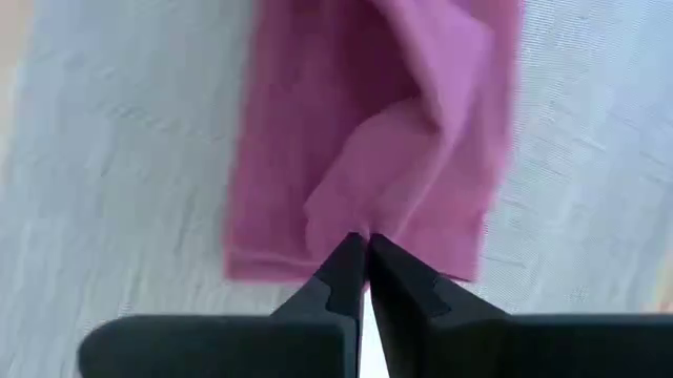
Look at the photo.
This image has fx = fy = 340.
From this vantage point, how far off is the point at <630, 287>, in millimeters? The camera is 237 millimeters from the point at <630, 287>.
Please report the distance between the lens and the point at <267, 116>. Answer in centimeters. 12.4 centimeters from the camera.
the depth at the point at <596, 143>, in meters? 0.194 meters from the camera.
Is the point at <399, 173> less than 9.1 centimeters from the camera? No.
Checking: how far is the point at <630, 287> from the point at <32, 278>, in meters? Straight line: 0.333 meters.
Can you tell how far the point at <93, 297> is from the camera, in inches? 4.6 inches from the camera.
